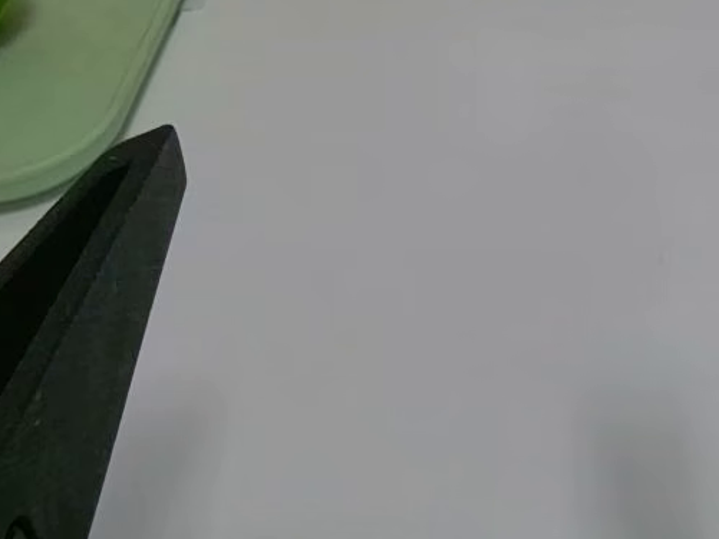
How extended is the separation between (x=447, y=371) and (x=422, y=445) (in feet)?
0.066

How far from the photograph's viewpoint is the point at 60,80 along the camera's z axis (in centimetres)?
30.6

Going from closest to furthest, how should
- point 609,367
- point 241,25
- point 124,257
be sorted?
1. point 124,257
2. point 609,367
3. point 241,25

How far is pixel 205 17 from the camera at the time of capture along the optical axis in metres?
0.328

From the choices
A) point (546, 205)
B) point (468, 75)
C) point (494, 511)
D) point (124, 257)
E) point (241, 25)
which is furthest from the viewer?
point (241, 25)

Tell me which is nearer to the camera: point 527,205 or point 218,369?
point 218,369

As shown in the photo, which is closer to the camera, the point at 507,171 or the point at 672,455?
the point at 672,455

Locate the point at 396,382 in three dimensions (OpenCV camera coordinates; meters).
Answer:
(0.009, 0.026, 0.221)

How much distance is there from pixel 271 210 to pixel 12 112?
9.5 cm

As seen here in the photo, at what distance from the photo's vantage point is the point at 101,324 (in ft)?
0.315

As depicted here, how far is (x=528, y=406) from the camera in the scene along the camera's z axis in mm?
213

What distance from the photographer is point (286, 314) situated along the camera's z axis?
0.780 ft

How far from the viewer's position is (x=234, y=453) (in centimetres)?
21.3

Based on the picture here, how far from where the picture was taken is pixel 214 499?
0.206 m

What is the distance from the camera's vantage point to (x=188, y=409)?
222 mm

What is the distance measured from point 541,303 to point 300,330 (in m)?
0.060

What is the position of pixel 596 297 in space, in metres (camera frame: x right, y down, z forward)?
(0.060, 0.007, 0.232)

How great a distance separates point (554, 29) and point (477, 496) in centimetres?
17.6

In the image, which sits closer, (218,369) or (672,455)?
(672,455)

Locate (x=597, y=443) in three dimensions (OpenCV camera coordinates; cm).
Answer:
(5.3, 3.8, 20.5)

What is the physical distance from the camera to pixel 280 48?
1.029 ft

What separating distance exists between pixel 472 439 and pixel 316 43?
160 mm

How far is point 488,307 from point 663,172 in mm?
71
